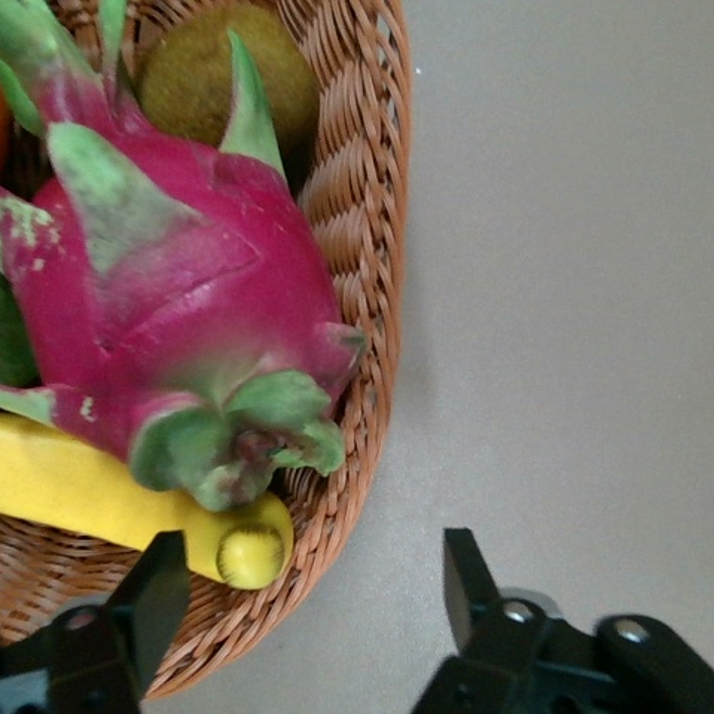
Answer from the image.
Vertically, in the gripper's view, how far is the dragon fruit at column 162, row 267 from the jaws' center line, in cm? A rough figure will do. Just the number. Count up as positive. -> 8
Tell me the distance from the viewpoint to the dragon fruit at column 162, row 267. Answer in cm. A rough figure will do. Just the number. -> 14
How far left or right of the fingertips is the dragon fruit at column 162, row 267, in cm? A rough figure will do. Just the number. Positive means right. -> -4
